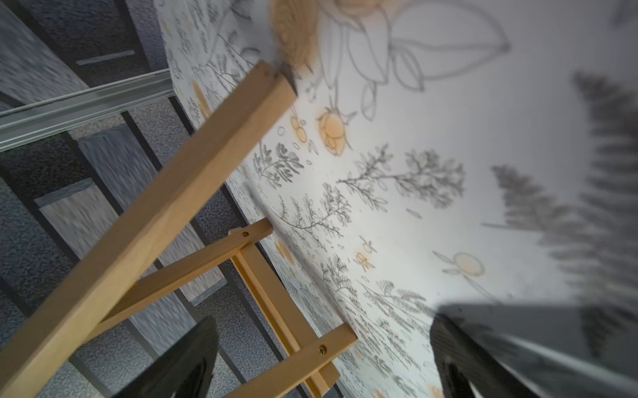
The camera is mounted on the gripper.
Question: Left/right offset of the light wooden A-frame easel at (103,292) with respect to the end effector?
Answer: Left: 103 millimetres.

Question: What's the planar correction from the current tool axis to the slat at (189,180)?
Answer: Left: 57 millimetres and up: 53 millimetres.

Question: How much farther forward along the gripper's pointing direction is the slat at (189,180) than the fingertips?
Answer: 25 millimetres.

